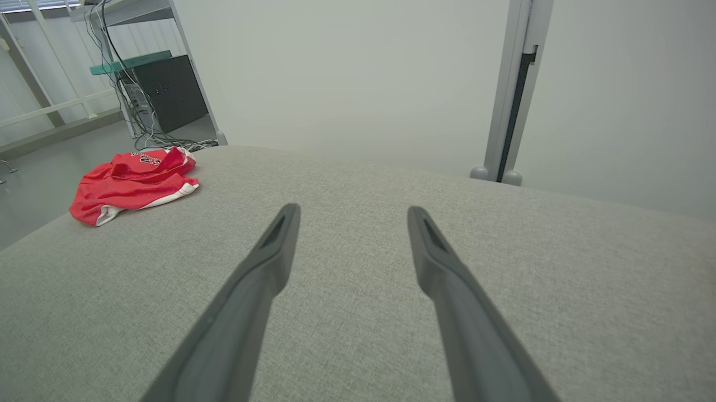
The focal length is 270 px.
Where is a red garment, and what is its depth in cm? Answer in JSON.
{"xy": [137, 182], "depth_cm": 42.1}
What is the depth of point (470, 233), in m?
0.276
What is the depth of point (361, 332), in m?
0.200
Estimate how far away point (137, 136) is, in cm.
200.3
